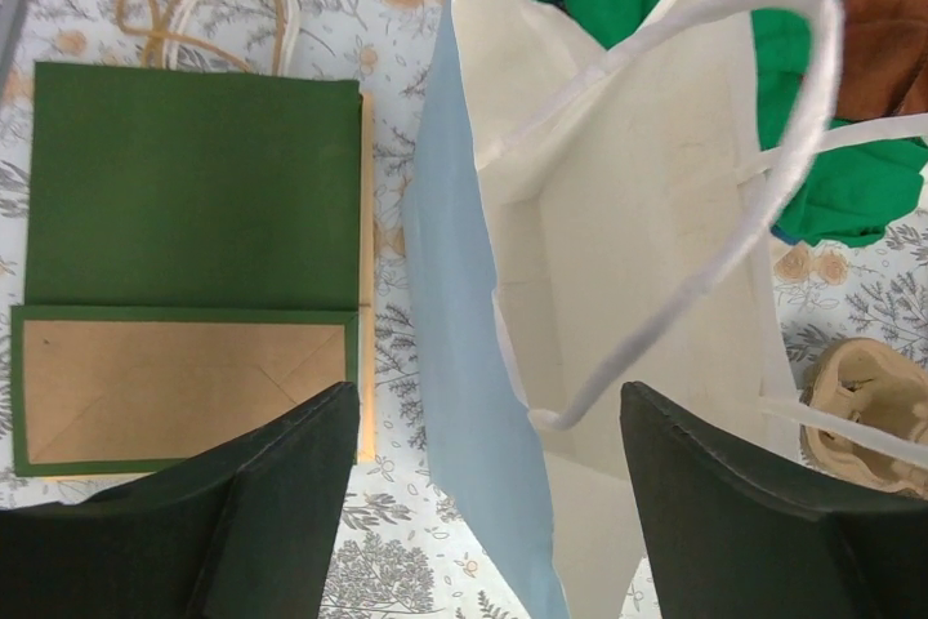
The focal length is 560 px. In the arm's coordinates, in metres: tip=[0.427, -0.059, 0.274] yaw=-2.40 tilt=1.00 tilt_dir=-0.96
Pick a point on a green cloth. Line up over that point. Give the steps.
Green cloth: at (195, 167)
Going straight down, the gripper lands at: (428, 381)
Gap right in the image ≈ -0.156 m
Gap up in the image ≈ 0.143 m
Image right, in the arm's axes = (cos(yaw), sin(yaw)) = (cos(-2.40), sin(-2.40)) = (-0.737, -0.675)
Image up, in the arm's axes = (-sin(yaw), cos(yaw)) = (0.675, -0.737)
Move = gap right × image right + gap up × image up = -0.156 × (-0.737, -0.675) + 0.143 × (0.675, -0.737) = (0.211, 0.000) m
New position = tip + move = (0.427, -0.059) + (0.211, 0.000) = (0.638, -0.059) m
Distance to move = √(0.211² + 0.000²) = 0.211 m
Lined up before the move (within 0.02 m)? 0.211 ≥ 0.02, so no
